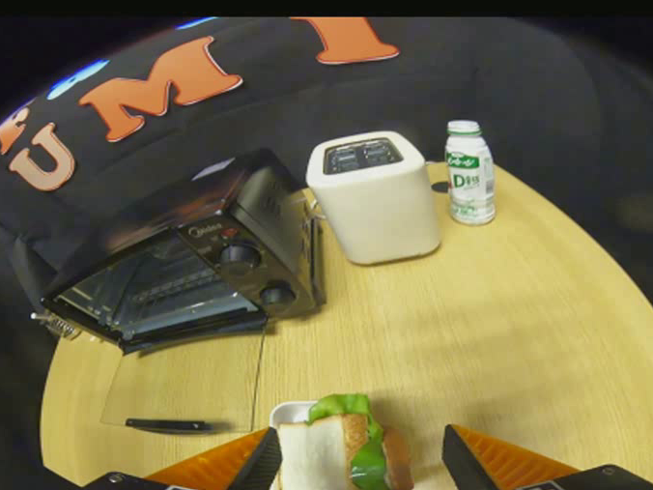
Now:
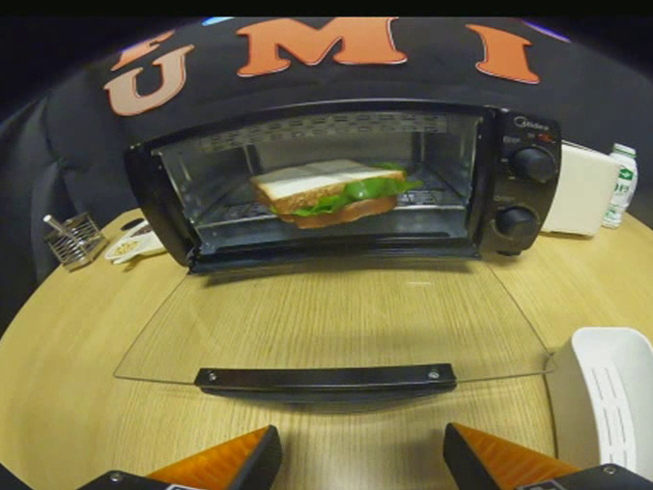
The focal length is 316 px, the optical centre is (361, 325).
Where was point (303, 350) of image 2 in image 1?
[170, 410]
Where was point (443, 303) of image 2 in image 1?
[245, 368]
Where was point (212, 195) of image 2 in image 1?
[113, 302]
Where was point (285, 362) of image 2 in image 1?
[163, 419]
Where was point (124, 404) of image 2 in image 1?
[105, 446]
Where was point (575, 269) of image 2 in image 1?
[390, 301]
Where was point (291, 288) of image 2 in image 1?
[169, 363]
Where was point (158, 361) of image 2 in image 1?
[116, 419]
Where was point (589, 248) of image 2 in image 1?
[432, 262]
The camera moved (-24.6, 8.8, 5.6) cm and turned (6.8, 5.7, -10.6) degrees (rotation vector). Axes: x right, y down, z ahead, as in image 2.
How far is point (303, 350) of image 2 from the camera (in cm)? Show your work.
Same point in image 1: (170, 410)
Lens distortion: too large to triangulate
Depth by eye ≈ 23.3 cm
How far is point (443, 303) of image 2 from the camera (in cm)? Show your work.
Same point in image 1: (245, 368)
Lens distortion: too large to triangulate
Depth by eye ≈ 26.1 cm
